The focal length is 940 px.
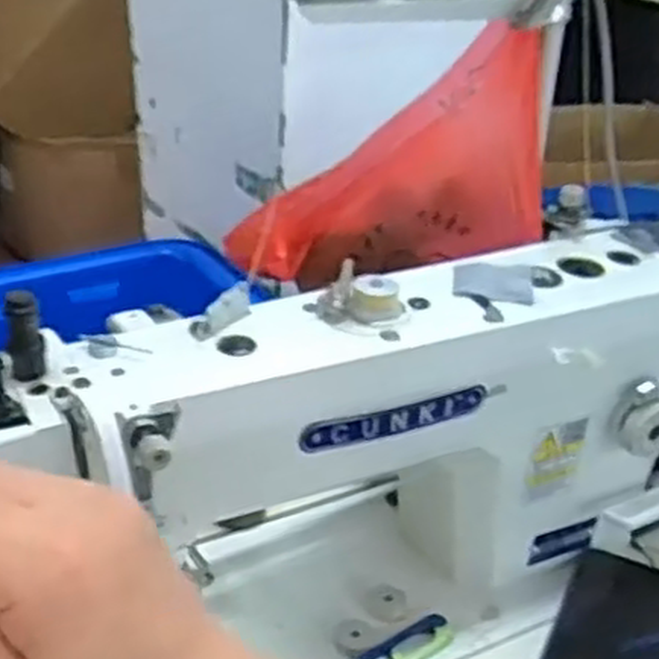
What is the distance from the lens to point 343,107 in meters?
1.18

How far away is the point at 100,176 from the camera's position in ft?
8.35

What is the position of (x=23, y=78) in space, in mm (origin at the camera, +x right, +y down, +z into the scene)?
(-787, -634, 2496)

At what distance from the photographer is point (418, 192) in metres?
0.91

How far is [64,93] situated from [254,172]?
4.456 ft

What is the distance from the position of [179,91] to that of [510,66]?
69.4cm

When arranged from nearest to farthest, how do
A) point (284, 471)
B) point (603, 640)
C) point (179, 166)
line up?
1. point (284, 471)
2. point (603, 640)
3. point (179, 166)

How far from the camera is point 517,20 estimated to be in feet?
2.81

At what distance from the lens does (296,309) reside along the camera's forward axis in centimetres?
53.2

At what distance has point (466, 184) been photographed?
35.84 inches

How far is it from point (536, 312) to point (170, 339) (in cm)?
20.9

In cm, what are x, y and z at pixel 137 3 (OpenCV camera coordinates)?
(-28.6, -47.4, 146.0)

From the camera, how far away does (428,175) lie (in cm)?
90.9

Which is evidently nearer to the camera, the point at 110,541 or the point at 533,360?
the point at 110,541

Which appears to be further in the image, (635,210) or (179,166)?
(179,166)

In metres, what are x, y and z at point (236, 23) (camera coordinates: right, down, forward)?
(-0.121, -0.384, 1.261)

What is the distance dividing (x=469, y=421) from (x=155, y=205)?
44.06 inches

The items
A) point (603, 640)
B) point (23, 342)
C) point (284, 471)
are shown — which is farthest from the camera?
point (603, 640)

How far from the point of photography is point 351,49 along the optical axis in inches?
44.83

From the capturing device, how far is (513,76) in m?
0.88

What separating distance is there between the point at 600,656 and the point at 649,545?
9.2cm

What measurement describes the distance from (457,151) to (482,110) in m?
0.04

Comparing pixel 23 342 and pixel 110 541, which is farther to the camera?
pixel 23 342
